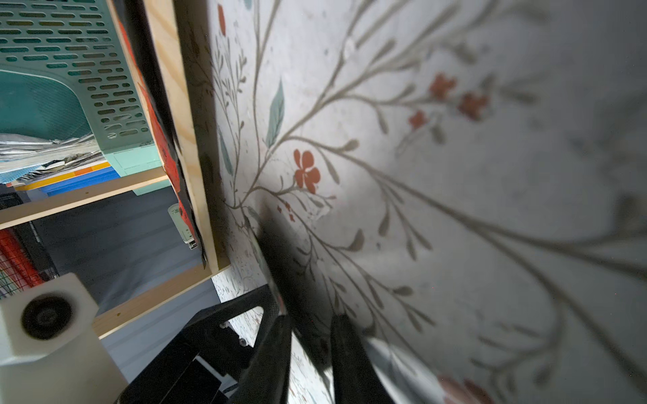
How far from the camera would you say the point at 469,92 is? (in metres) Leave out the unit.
0.035
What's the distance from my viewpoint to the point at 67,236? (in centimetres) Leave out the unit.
57.0
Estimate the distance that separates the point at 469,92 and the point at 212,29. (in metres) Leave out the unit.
0.110
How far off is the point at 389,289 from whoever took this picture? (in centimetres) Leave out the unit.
6.6
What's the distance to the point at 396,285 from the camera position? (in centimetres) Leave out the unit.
6.3
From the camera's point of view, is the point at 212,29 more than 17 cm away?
No
